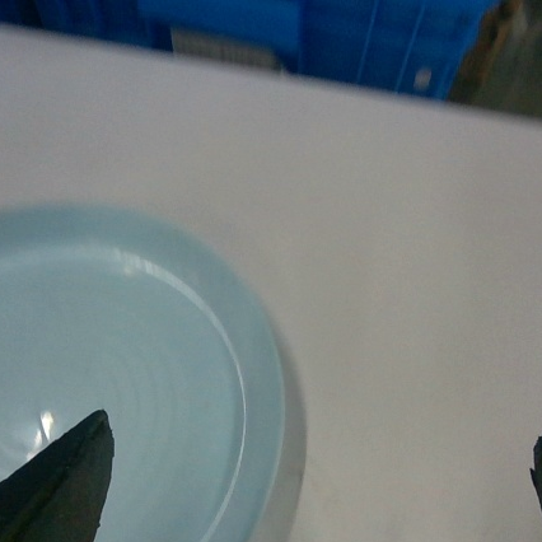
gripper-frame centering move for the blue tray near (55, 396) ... left by 9.5 centimetres, down by 5.5 centimetres
